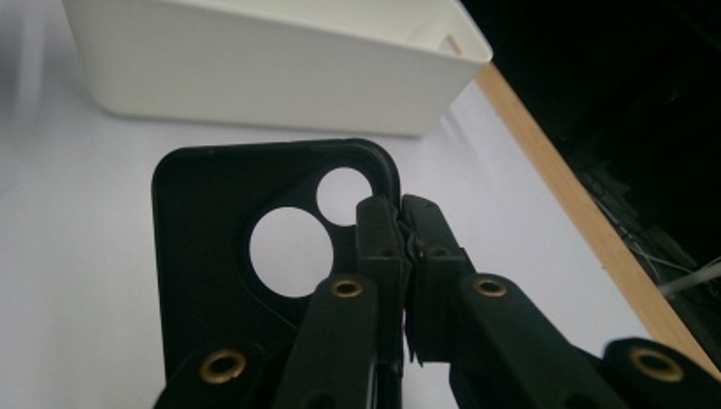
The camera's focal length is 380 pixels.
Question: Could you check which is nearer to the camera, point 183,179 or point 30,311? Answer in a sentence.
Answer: Between point 30,311 and point 183,179, the nearer to the camera turns out to be point 183,179.

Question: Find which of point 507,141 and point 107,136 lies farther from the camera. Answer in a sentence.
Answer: Between point 507,141 and point 107,136, the object deeper in the scene is point 507,141.

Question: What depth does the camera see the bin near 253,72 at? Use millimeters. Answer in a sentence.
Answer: The bin near 253,72 appears at a camera distance of 243 mm.

